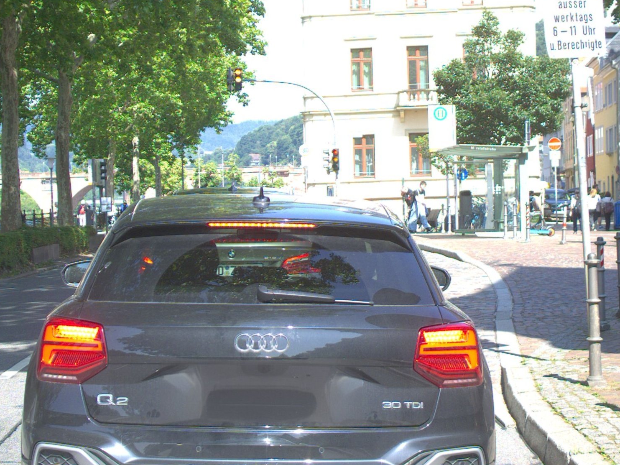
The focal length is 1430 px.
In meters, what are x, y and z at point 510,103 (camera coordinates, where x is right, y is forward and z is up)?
(5.91, 42.37, 3.78)

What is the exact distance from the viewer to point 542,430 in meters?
8.68

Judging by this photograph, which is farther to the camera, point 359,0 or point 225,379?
point 359,0

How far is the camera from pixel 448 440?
501cm

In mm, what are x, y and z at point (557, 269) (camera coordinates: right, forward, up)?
(4048, 23472, -601)

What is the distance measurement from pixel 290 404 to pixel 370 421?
292 millimetres

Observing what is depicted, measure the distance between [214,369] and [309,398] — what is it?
45 centimetres

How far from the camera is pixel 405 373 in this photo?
16.4 feet

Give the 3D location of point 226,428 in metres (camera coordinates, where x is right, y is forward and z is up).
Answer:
(-0.28, 4.82, -0.66)

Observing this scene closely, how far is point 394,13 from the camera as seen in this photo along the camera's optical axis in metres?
68.7

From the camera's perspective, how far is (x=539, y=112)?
4296 cm

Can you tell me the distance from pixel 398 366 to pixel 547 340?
8965mm

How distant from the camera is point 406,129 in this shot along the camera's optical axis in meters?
68.7

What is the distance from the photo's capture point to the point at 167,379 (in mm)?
5008

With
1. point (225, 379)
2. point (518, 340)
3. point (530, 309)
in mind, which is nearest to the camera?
point (225, 379)

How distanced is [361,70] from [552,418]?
60868 millimetres

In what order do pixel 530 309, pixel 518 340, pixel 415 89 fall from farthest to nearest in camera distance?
pixel 415 89 > pixel 530 309 > pixel 518 340

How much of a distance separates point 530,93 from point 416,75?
25.8m

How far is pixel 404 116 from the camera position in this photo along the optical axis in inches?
2708

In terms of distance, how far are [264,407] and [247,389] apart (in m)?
0.09

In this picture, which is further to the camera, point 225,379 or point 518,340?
point 518,340

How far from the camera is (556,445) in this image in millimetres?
8119
